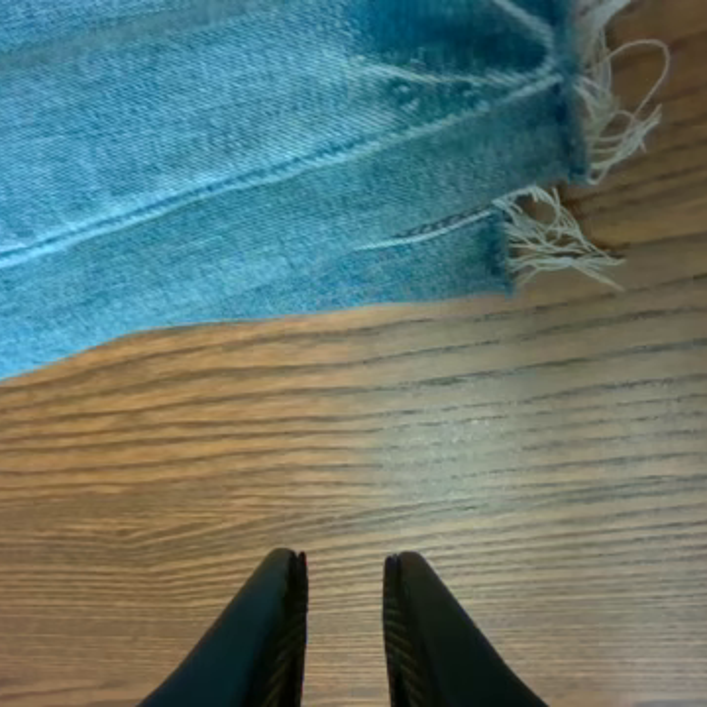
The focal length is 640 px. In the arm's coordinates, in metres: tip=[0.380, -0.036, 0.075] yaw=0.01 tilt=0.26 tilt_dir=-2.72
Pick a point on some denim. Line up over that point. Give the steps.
Denim: at (36, 177)
Spot straight below the gripper: (420, 328)
Offset right in the picture ≈ -0.106 m
Offset up in the picture ≈ 0.031 m
Picture right, in the arm's axes = (cos(yaw), sin(yaw)) = (cos(0.01), sin(0.01)) = (1.000, 0.010)
Picture up, in the arm's axes = (-sin(yaw), cos(yaw)) = (-0.010, 1.000)
Move = offset right × picture right + offset up × picture up = -0.106 × (1.000, 0.010) + 0.031 × (-0.010, 1.000) = (-0.106, 0.030) m
Target = tip + move = (0.380, -0.036) + (-0.106, 0.030) = (0.274, -0.006) m
Distance to move = √((-0.106)² + 0.030²) = 0.110 m
Lined up before the move (within 0.02 m)? 0.110 ≥ 0.02, so no
